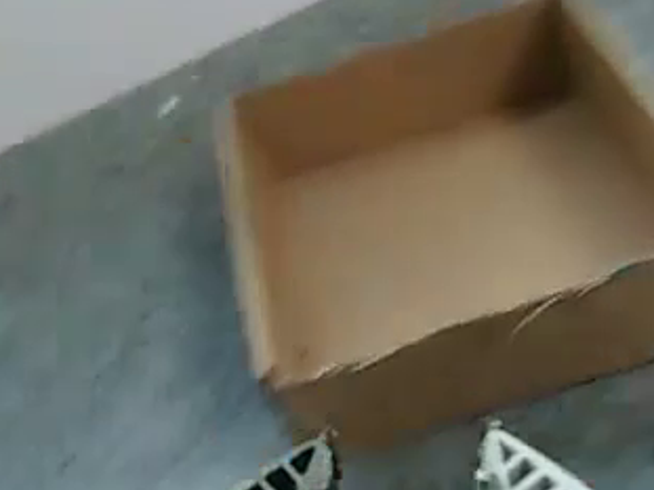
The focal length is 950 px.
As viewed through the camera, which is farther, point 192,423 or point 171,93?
point 171,93

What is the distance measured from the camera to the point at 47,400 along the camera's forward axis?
0.370 m

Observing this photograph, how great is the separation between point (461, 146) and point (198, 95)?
15.2 cm

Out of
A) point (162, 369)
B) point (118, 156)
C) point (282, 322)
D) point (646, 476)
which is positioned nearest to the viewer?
point (646, 476)

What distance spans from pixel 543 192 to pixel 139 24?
232 millimetres

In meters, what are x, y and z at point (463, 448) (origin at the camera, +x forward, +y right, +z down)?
(0.299, 0.044, 0.065)

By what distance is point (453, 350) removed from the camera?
0.276 meters

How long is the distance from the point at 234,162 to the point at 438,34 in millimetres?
99

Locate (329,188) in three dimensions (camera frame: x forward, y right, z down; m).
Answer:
(0.406, 0.001, -0.024)

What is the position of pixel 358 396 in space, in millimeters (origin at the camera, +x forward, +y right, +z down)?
(284, 9, 46)

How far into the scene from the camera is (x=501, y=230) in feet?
1.182

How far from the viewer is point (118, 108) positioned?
0.499 metres

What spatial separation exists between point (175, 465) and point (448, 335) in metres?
0.117

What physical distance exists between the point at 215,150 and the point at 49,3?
10.5cm

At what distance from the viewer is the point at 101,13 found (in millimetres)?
479

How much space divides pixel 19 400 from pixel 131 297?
0.194 feet

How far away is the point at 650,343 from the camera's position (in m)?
0.295

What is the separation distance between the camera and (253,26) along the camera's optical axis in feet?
1.685

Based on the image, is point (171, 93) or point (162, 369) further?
point (171, 93)

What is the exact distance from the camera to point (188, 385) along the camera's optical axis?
35.4 centimetres

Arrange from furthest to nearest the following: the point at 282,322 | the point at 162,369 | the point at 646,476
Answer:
the point at 162,369, the point at 282,322, the point at 646,476

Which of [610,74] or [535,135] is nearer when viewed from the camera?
[610,74]

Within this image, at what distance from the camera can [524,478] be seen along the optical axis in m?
0.104
